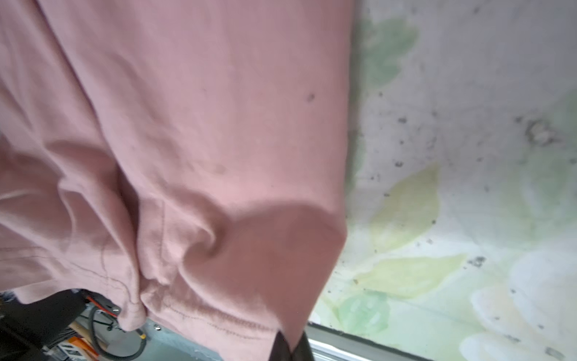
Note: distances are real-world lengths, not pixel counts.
How far does the spot at (338, 152) sit from the spot at (50, 173)? Round it.
18 cm
Which object has the greater depth, the spot at (50, 173) or the spot at (338, 152)?
the spot at (50, 173)
Give the depth of the spot at (199, 152) relative to the camera. Round it.
11 cm
How far away from the viewer does the spot at (250, 183) sit? Round it.
11 cm
does the spot at (365, 26) sit further than 11 cm away from the lens
Yes or no?
no
Estimate the true distance between the spot at (481, 100) and the spot at (250, 183). Round it.
8 cm
